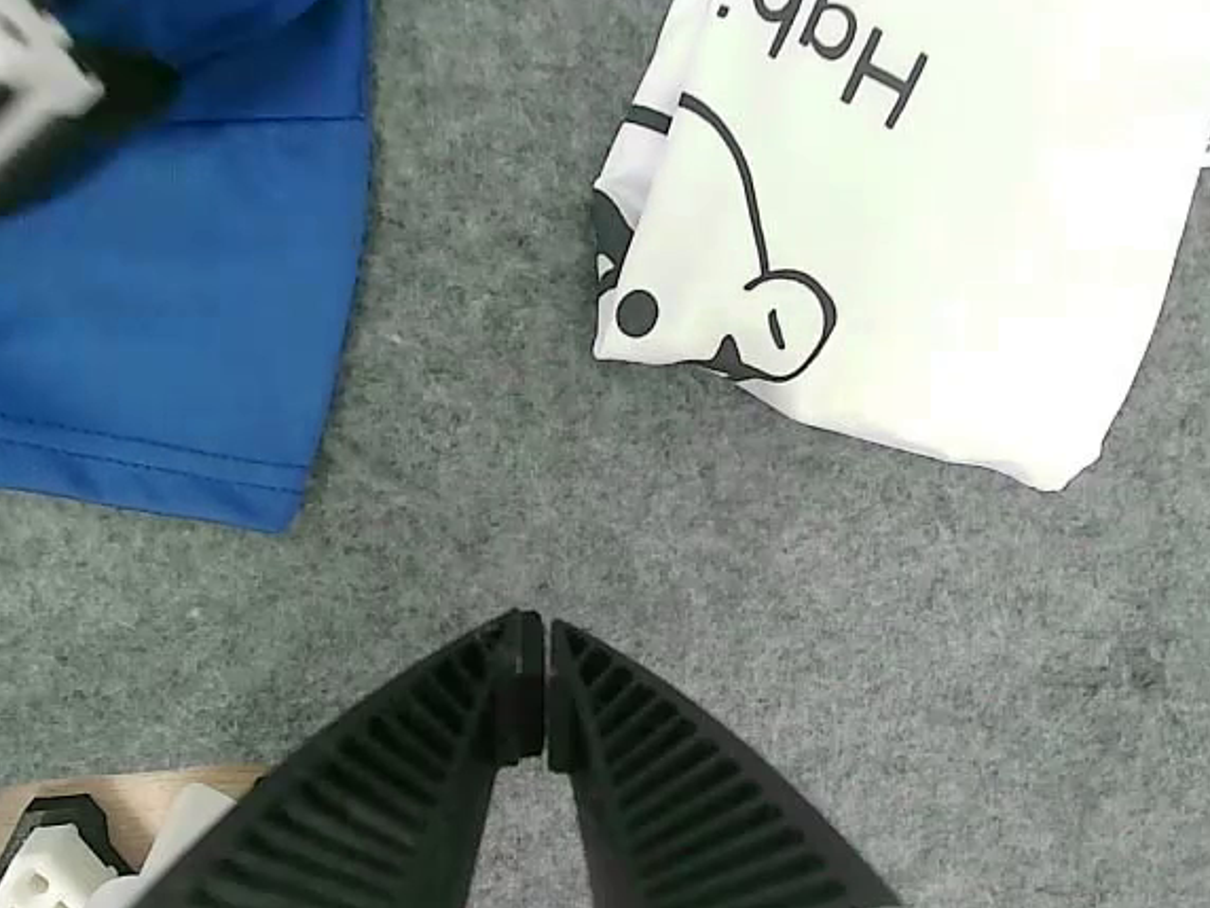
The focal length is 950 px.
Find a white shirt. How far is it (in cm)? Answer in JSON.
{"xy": [933, 210], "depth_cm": 23.2}
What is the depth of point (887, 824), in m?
0.294
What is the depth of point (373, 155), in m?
0.232
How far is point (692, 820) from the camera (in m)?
0.095
